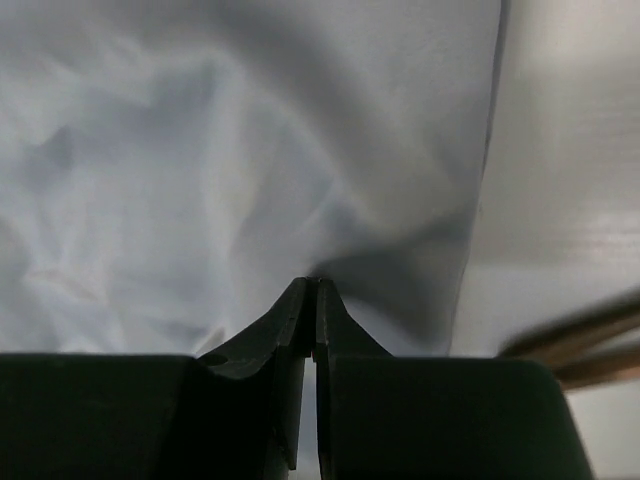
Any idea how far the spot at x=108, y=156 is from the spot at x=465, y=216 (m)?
0.165 meters
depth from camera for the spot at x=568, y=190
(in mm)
118 millimeters
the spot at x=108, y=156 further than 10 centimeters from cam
yes
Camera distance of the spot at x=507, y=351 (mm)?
152 millimeters
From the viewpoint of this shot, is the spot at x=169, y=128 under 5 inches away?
no
